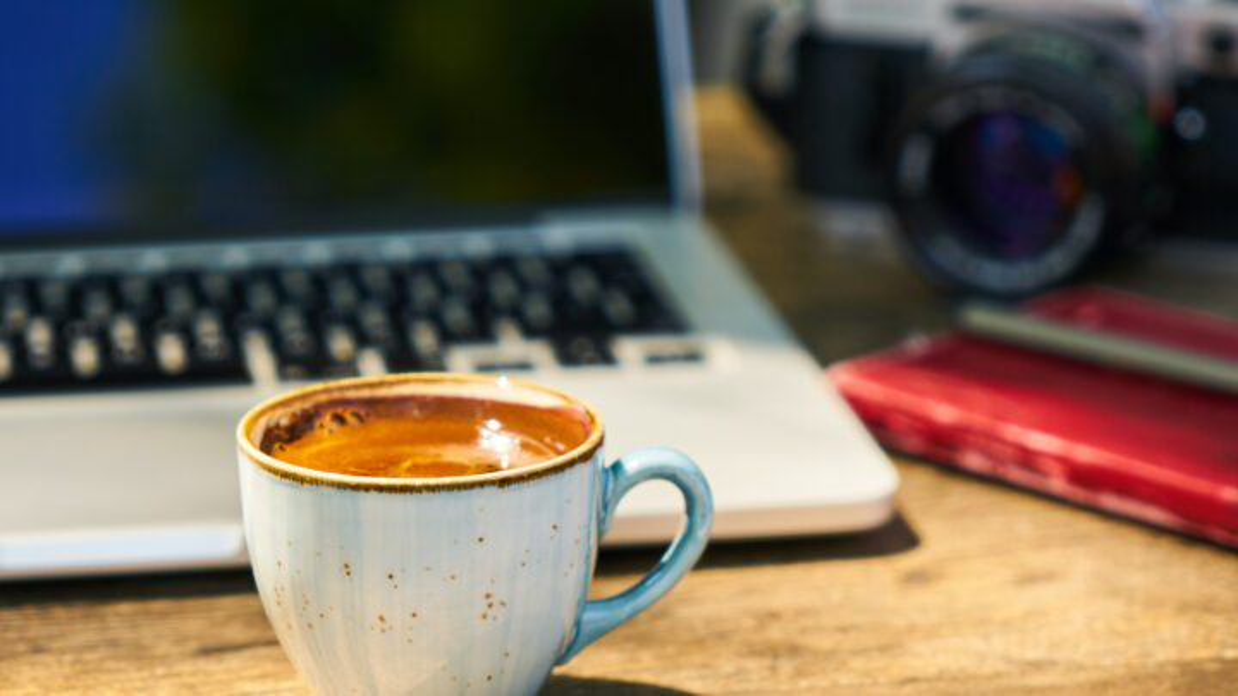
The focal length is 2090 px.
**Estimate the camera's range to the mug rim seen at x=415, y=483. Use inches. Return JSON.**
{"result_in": 12}

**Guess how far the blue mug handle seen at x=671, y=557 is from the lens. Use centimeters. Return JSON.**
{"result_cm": 35}

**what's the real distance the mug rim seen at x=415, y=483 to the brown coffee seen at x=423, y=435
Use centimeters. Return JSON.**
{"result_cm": 3}

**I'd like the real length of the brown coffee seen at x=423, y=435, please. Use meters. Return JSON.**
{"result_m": 0.05}

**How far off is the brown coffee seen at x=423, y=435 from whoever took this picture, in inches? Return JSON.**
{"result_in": 14}

